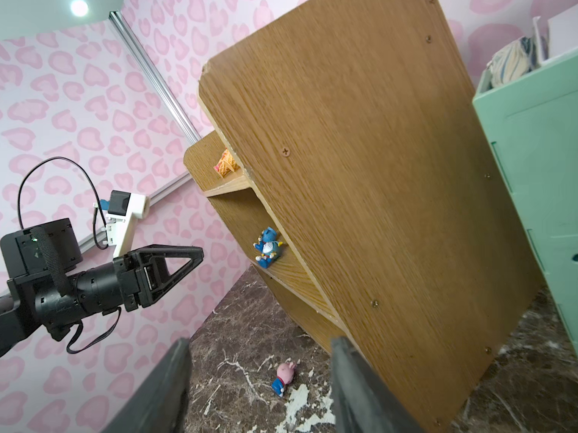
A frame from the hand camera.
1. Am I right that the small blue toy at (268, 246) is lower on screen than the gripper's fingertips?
No.
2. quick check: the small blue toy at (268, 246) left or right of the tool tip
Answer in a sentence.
Pretty sure it's right.
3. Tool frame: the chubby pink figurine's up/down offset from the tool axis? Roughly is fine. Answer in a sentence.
I'd say 0.33 m down.
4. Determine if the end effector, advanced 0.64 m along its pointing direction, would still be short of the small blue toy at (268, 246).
No.
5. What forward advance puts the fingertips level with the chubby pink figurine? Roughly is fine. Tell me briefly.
0.21 m ahead.
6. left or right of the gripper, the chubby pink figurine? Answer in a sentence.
It's right for the chubby pink figurine.
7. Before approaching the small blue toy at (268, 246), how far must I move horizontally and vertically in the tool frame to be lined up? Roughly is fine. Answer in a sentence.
The gripper should go 0.01 m right and 0.17 m down.
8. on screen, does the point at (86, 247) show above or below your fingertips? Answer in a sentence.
The point at (86, 247) appears above the fingertips in the camera image.
